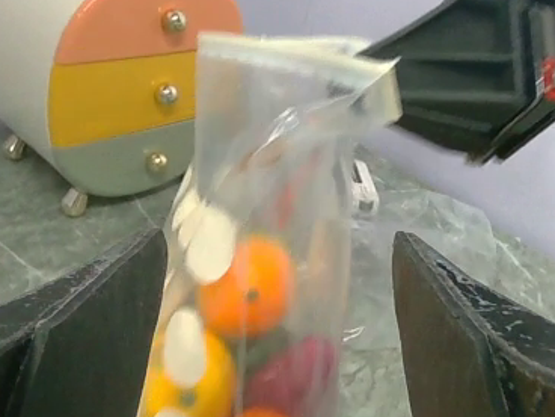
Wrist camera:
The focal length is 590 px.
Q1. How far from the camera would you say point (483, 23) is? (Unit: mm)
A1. Around 265 mm.

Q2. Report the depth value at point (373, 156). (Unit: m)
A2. Its depth is about 0.870 m.

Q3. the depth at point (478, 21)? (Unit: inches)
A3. 10.4 in.

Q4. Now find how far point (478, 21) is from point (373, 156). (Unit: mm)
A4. Estimated: 608 mm.

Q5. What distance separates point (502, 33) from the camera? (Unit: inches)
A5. It's roughly 10.2 in from the lens.

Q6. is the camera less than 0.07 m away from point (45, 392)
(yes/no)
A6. No.

